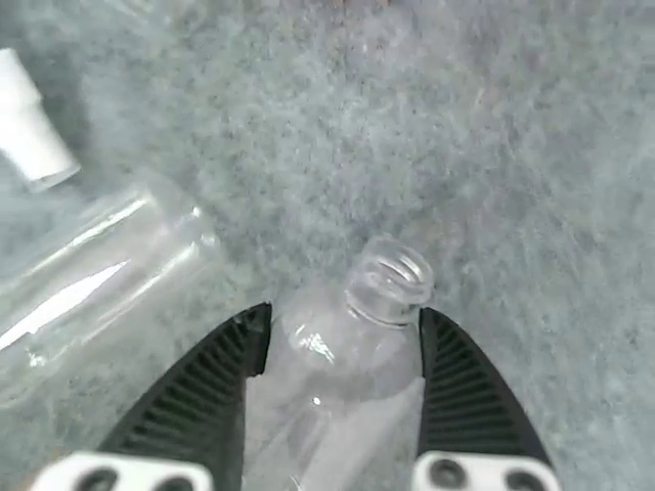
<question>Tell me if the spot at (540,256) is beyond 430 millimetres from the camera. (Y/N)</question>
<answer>N.</answer>
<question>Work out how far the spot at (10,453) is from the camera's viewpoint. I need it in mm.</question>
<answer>184 millimetres.</answer>
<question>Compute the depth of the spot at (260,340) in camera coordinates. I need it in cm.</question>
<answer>11.5 centimetres.</answer>
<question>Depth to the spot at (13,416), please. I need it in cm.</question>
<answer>18.2 centimetres.</answer>
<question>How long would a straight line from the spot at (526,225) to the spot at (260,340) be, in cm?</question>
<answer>14.5 centimetres.</answer>
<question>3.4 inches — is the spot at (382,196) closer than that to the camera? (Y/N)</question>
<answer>N.</answer>
